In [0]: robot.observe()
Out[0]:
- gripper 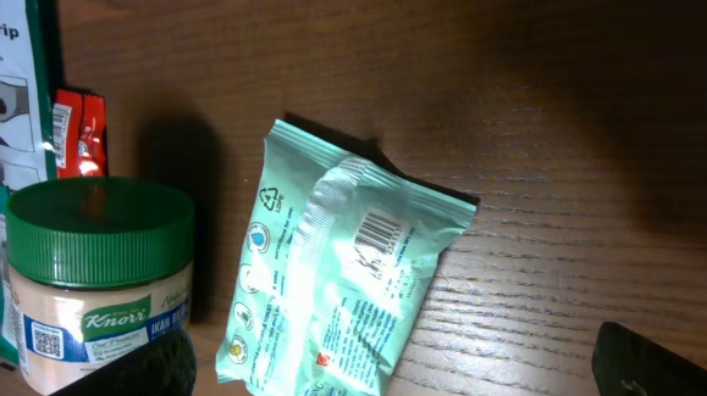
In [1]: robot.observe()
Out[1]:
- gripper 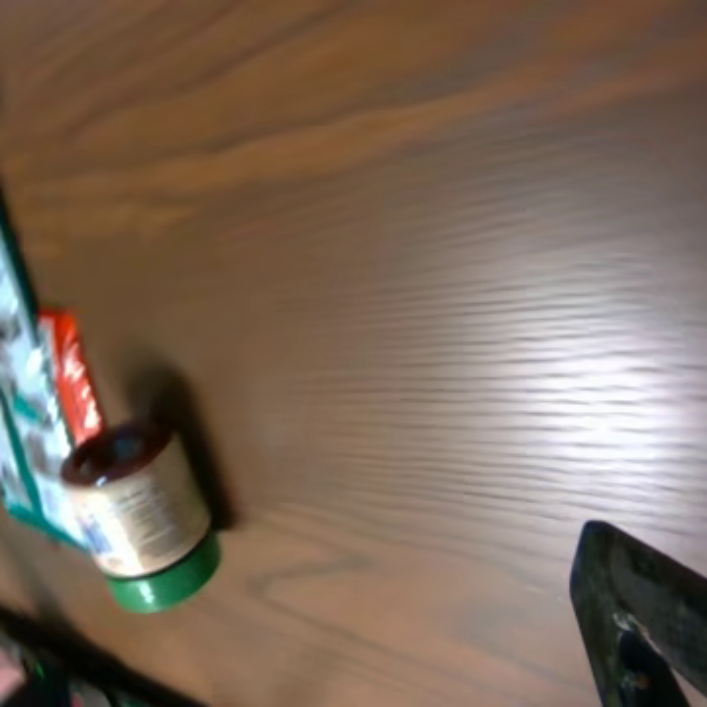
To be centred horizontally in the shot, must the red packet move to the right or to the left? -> right
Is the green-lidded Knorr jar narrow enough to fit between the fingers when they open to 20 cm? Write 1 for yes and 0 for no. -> 1
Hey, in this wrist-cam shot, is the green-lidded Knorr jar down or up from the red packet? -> down
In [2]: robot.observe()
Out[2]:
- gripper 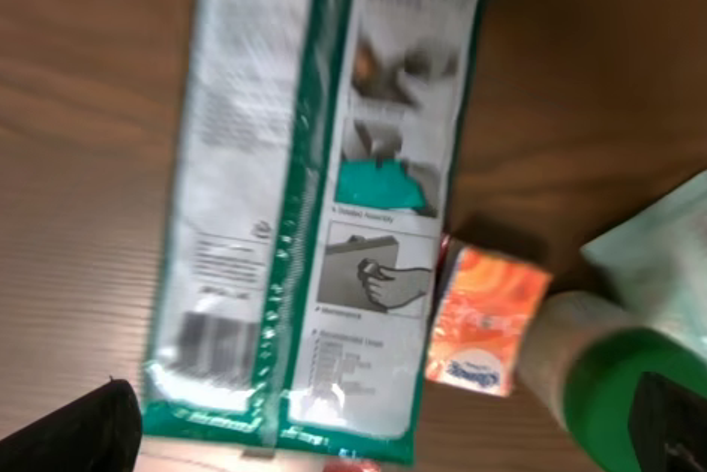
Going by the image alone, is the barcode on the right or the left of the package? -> left
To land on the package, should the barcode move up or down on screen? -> up
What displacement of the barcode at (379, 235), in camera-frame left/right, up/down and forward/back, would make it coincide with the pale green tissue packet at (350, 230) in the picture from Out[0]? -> 1.0 cm left / 0.2 cm up / 0.2 cm forward
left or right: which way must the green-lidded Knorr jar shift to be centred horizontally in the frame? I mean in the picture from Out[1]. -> right
